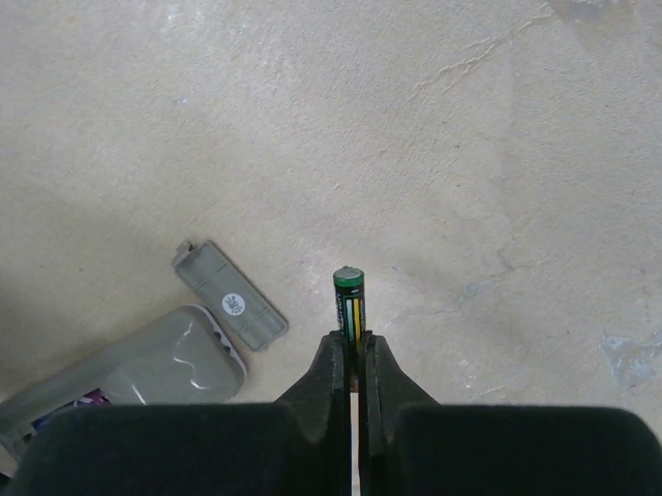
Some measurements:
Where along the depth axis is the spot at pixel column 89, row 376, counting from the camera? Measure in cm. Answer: 21.6 cm
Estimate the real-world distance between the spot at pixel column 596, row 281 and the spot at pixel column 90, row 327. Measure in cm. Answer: 24.3 cm
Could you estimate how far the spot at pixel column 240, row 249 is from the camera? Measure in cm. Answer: 21.0 cm
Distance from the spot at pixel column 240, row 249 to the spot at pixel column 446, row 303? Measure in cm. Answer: 9.8 cm
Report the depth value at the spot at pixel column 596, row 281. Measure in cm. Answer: 19.1 cm
